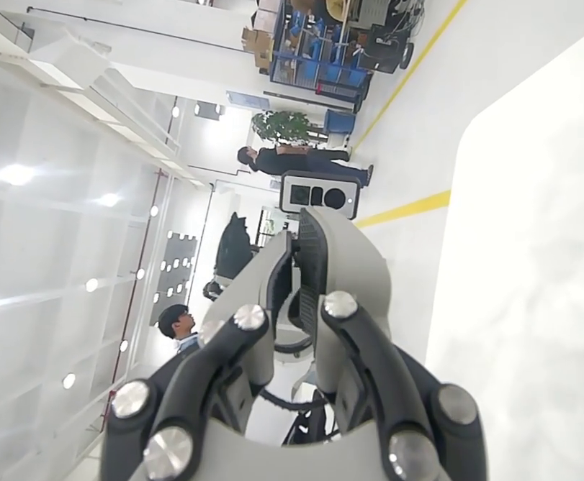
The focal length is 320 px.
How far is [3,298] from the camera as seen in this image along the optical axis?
4.564 m

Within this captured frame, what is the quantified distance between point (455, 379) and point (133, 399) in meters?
0.449

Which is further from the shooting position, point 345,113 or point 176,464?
point 345,113

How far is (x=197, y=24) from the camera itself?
5009 millimetres

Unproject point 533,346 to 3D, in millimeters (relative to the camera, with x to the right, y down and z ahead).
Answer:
(233, 101, 312)

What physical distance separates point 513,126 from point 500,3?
200.5 cm

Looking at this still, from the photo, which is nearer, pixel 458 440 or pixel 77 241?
pixel 458 440

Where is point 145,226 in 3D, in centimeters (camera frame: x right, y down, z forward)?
(-340.3, -35.3, 742.4)

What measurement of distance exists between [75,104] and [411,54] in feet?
17.496

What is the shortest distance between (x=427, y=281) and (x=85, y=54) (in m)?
5.541

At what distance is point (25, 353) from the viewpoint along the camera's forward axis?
4.998m

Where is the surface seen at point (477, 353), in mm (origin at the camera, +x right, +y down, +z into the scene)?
(223, 135, 388)

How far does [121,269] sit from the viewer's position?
22.580 feet

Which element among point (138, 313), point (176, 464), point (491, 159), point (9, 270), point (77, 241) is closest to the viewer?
point (176, 464)

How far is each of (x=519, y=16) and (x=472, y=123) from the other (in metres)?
1.640

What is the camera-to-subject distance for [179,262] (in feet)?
24.858

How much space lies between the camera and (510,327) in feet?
1.127

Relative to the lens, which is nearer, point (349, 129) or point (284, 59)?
point (284, 59)

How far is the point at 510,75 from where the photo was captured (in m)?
1.548

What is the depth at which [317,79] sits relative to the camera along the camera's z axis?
489.3 cm

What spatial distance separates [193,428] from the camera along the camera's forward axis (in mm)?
65

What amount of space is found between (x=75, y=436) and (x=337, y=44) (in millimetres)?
8103

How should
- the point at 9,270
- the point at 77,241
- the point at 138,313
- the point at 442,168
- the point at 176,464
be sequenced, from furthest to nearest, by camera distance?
the point at 138,313, the point at 77,241, the point at 9,270, the point at 442,168, the point at 176,464
